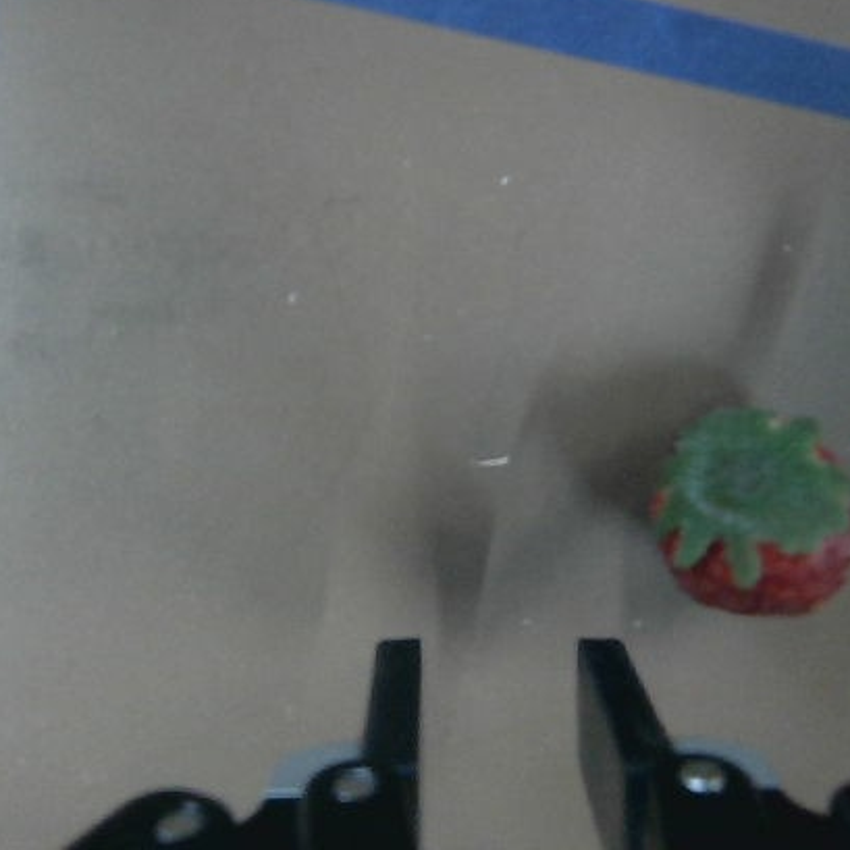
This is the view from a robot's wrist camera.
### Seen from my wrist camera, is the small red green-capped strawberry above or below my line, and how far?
Nudge it 1.3 inches up.

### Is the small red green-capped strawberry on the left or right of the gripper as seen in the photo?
Right, I think.

